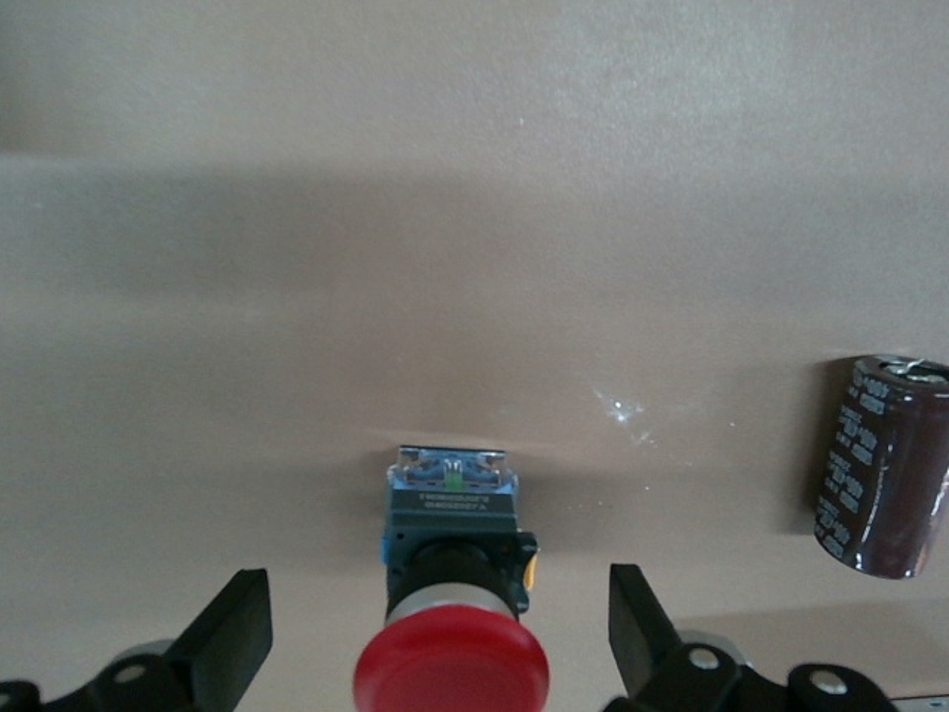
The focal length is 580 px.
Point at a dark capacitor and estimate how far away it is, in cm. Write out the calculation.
Location: (883, 465)
Edges: (865, 573), (911, 360)
Span in the image = √((911 - 865)² + (573 - 360)²) = 218 px
True span ≈ 6.4 cm
Depth = focal length · true span / span in the image = 580 · 6.4 / 218 = 17.0 cm
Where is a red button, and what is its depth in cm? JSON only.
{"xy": [452, 617], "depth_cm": 10.6}
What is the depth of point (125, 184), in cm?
14.4
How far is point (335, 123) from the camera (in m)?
0.143
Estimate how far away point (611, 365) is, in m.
0.169
